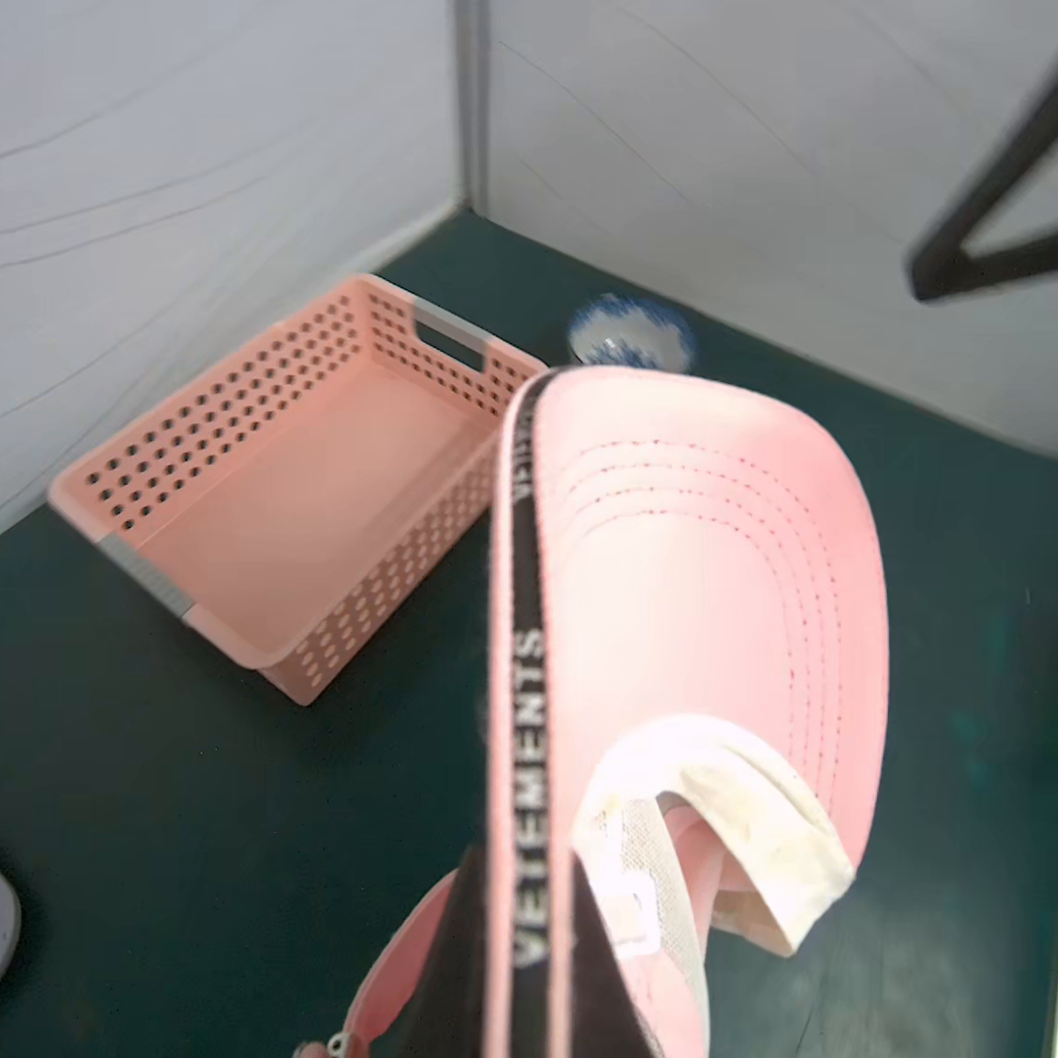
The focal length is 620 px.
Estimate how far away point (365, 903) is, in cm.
34.3
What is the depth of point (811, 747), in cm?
14.3
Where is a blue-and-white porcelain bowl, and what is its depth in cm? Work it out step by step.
Location: (620, 331)
Edge pixels: (569, 326), (694, 338)
Size in pixels = √((694 - 569)² + (338 - 326)²) = 126 px
Actual size ≈ 11.5 cm
Depth = focal length · actual size / size in pixels = 620 · 11.5 / 126 = 56.6 cm
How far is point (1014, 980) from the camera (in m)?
0.339
